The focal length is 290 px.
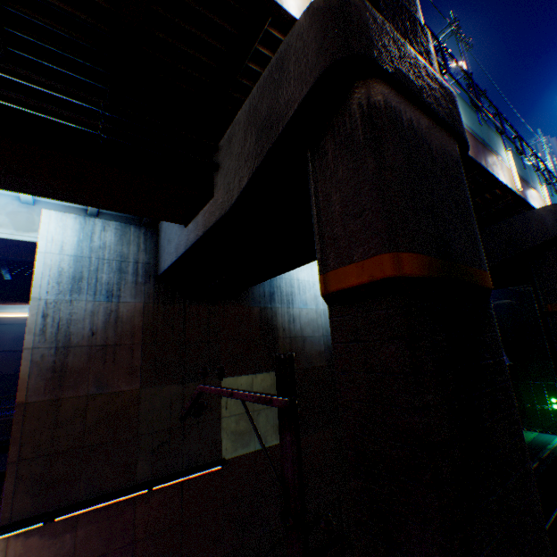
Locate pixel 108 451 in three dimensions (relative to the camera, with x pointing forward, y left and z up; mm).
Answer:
(8980, 5369, -5459)

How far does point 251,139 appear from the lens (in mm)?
5742

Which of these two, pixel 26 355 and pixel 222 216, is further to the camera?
pixel 26 355

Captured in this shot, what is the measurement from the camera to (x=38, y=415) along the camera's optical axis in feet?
27.0

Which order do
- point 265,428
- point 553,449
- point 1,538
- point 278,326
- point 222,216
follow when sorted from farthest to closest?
point 553,449 → point 278,326 → point 265,428 → point 1,538 → point 222,216

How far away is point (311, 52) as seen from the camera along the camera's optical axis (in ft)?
14.4

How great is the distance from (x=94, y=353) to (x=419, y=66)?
37.9 ft

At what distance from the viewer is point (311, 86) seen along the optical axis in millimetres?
4298

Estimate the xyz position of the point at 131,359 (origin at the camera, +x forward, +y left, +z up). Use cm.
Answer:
(994, 513, -283)

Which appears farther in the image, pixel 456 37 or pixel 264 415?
pixel 456 37

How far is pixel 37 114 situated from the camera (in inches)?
208

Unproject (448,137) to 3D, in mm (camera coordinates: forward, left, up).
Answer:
(5671, -3363, 2794)

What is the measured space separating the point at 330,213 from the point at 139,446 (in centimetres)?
992

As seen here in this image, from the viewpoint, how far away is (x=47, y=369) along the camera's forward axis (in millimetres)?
8592

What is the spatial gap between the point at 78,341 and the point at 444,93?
11.9m

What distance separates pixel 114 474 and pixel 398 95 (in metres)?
12.3

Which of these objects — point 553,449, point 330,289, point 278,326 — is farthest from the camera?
point 553,449

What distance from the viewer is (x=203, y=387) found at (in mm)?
3963

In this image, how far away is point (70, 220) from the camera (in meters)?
9.85

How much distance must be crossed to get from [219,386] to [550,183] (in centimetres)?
2132

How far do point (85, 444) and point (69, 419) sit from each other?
94 centimetres

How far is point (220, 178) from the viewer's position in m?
6.88

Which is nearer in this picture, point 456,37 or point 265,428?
point 265,428
